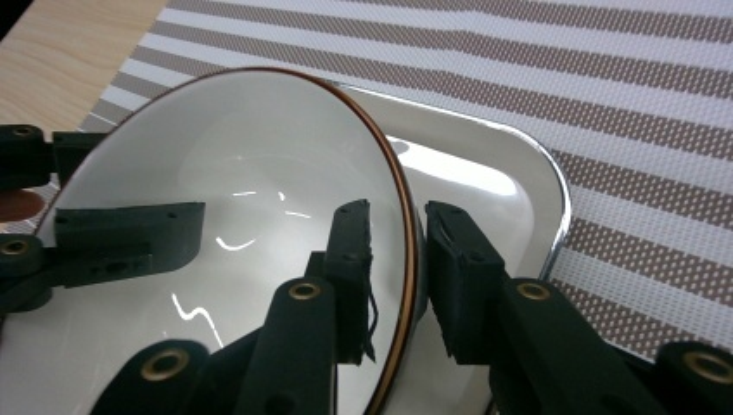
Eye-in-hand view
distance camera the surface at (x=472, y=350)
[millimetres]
Approx. 72 mm.
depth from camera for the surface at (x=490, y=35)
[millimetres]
Approx. 168 mm.
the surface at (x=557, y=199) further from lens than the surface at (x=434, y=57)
No.
